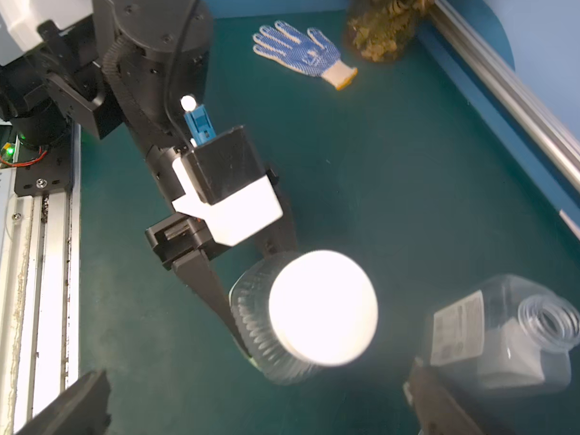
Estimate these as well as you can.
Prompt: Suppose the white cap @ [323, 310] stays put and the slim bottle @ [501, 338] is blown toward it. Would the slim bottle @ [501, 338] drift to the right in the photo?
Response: No

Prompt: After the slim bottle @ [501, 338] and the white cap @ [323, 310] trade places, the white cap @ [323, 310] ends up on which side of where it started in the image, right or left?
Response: Right

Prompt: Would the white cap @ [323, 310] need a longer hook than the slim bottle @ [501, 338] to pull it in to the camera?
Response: No

